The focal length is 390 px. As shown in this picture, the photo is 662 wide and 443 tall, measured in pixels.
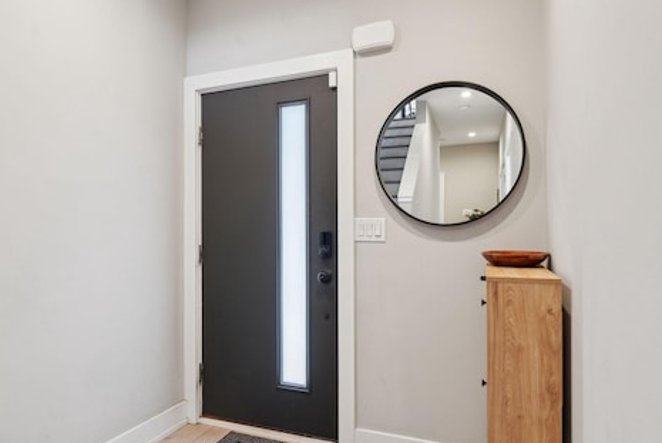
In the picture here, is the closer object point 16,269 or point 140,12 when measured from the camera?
point 16,269

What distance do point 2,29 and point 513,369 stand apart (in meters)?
2.43

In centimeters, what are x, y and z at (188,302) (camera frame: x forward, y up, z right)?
(260, -55, -97)

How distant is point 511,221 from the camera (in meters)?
2.03

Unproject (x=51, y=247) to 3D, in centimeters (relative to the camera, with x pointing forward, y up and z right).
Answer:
(182, -13, -133)

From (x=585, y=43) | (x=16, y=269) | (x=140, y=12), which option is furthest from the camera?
(x=140, y=12)

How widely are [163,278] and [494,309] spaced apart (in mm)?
1988

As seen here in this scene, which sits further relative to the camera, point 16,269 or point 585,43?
point 16,269

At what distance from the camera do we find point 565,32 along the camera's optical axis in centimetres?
143

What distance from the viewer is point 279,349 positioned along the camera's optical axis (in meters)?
2.42

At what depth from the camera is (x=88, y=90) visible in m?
2.06

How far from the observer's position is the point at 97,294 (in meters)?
2.04

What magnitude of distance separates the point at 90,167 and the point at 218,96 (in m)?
0.98

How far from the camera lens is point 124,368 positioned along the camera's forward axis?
7.05ft

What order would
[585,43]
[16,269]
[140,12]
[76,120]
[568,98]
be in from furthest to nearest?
[140,12] → [76,120] → [16,269] → [568,98] → [585,43]

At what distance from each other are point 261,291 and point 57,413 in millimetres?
1207

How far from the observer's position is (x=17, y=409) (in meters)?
1.61

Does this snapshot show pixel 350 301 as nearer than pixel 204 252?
Yes

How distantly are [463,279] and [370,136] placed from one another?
36.9 inches

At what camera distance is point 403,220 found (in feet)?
7.23

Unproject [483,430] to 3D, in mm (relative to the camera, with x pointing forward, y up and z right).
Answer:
(1967, -1075, 776)

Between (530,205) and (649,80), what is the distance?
137cm

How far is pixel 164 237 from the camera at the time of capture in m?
2.51
